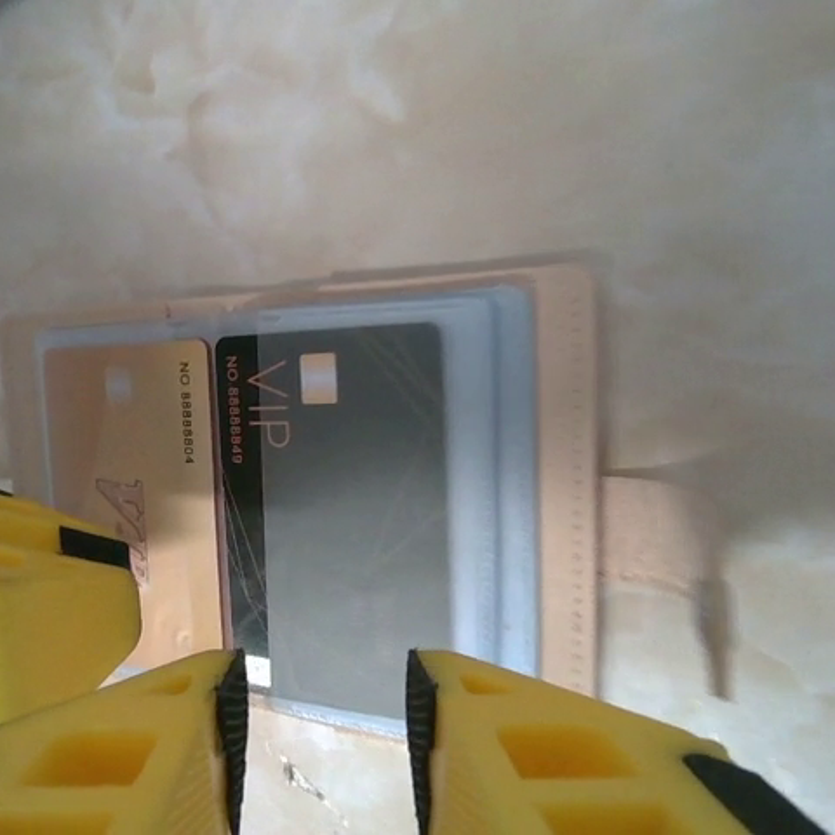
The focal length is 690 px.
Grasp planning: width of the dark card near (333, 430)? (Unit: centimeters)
5.3 cm
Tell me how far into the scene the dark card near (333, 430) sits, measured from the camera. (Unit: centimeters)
15.3 cm
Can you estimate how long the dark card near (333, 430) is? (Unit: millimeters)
87 mm
